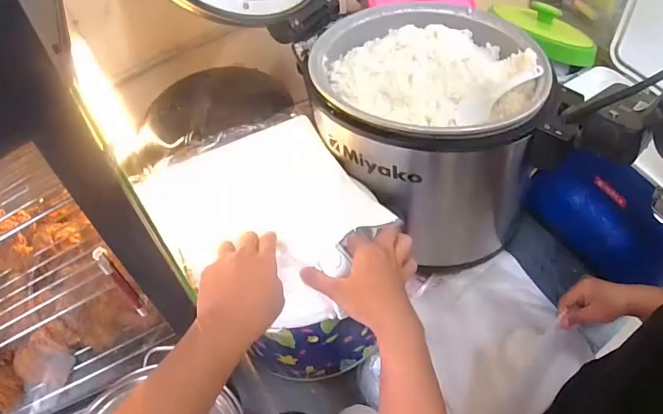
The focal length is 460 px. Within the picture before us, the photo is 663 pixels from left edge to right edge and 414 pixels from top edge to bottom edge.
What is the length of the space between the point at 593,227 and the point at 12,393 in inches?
36.55

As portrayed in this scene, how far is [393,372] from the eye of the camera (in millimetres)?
404

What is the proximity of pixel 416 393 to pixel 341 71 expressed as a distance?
1.687 ft

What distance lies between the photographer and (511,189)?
0.695 m

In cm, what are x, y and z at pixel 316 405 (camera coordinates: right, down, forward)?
(-1.7, 29.3, 63.4)

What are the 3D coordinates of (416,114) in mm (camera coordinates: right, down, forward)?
(141, -153, 735)

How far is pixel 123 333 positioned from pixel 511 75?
685mm

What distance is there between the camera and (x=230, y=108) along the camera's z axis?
825 millimetres

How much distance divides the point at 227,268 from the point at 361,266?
0.451ft

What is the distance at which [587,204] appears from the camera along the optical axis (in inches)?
26.77

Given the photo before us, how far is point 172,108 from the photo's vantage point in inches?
31.22

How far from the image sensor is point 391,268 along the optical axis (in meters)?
0.479

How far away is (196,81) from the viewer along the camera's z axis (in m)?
0.809

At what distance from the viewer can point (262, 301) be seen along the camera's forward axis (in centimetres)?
43.4

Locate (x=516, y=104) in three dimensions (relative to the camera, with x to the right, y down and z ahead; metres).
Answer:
(0.279, -0.162, 0.641)

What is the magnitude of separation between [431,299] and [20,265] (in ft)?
2.059

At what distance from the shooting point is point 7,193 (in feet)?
1.356
